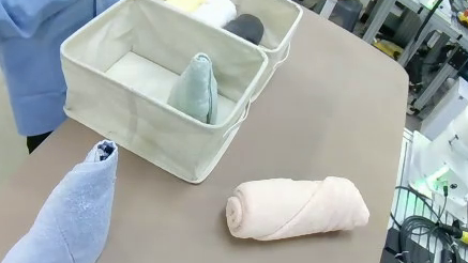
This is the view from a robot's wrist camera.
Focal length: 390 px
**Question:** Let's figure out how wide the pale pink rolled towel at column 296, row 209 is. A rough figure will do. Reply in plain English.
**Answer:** It measures about 0.09 metres.

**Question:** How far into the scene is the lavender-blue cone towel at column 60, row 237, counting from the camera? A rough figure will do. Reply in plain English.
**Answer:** It's 0.42 metres away.

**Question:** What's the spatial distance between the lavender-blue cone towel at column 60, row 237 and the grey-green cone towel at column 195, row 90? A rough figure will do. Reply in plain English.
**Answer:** That's roughly 0.29 metres.

